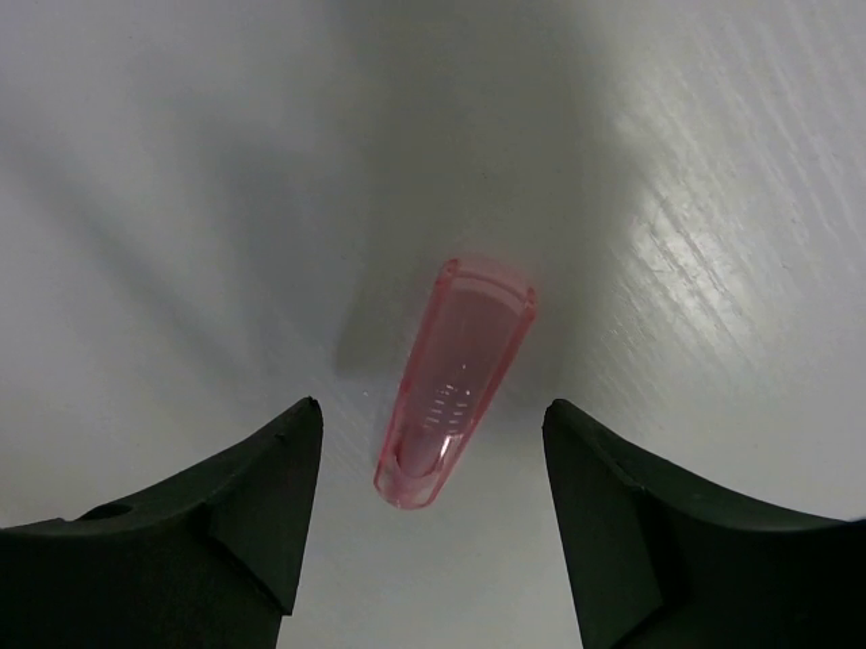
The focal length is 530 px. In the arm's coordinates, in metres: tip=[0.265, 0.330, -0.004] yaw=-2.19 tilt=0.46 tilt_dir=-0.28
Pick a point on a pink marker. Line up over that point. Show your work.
Pink marker: at (479, 317)
Going straight down, the gripper lands at: (433, 405)
Error right in the picture ≈ 0.012 m
Error up in the picture ≈ 0.028 m
Picture right, in the arm's axes = (cos(yaw), sin(yaw)) = (cos(-2.19), sin(-2.19)) = (-0.580, -0.814)
Picture up, in the arm's axes = (-sin(yaw), cos(yaw)) = (0.814, -0.580)
Move = error right × picture right + error up × picture up = 0.012 × (-0.580, -0.814) + 0.028 × (0.814, -0.580) = (0.016, -0.026) m
Target = tip + move = (0.265, 0.330) + (0.016, -0.026) = (0.281, 0.304) m
Length of the move = √(0.016² + (-0.026)²) = 0.031 m
Already lined up (within 0.02 m)? 0.031 ≥ 0.02, so no
